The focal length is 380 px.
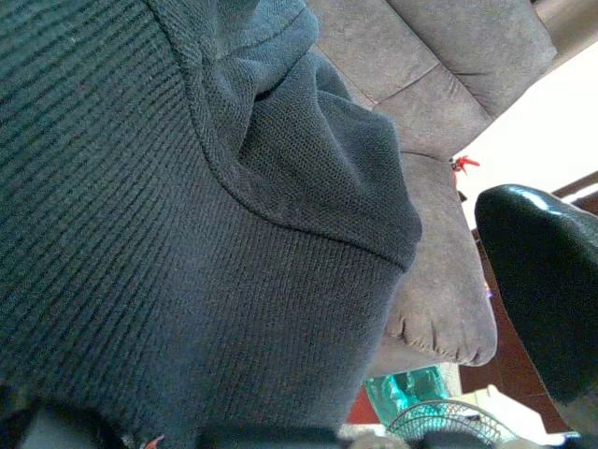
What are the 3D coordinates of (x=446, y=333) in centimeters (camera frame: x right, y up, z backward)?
(29.9, -22.3, -77.1)

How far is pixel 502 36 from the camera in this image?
86.6cm

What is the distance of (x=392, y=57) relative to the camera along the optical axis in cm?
85.6

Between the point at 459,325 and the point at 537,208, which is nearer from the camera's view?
the point at 537,208

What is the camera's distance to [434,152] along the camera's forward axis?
96.8 cm

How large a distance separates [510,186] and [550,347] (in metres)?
0.039

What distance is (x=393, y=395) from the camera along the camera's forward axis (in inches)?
36.54

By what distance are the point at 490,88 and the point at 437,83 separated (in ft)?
0.450

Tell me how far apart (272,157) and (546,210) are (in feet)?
0.209

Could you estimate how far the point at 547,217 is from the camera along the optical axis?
3.19 inches

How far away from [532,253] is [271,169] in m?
0.063

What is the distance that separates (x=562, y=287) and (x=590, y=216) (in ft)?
0.052

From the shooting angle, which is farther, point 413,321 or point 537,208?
point 413,321

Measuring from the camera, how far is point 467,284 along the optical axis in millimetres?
819

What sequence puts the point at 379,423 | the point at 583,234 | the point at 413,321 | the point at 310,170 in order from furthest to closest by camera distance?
the point at 379,423 → the point at 413,321 → the point at 310,170 → the point at 583,234

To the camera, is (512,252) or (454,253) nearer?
(512,252)

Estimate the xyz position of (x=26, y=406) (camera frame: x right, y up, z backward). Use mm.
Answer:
(-45, -30, -62)

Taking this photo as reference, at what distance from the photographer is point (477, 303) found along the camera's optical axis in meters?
0.813

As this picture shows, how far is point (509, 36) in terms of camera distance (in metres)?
0.869

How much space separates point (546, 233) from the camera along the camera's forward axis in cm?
8.1

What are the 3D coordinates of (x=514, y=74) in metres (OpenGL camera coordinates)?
(0.519, 0.361, -0.906)

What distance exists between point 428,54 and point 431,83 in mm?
65

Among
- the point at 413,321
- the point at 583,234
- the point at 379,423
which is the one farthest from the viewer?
the point at 379,423
